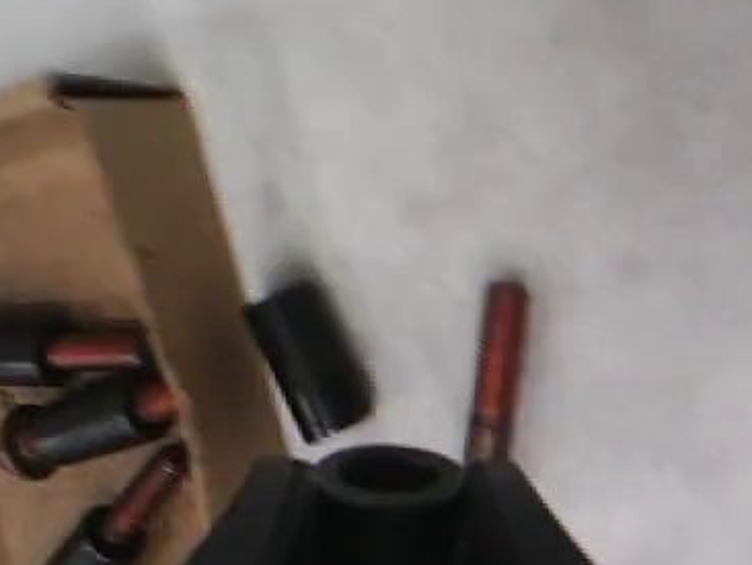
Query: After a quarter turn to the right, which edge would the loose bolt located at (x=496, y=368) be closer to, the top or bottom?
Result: bottom
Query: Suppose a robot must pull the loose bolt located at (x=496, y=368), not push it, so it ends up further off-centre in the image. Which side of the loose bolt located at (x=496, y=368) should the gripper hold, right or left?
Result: right
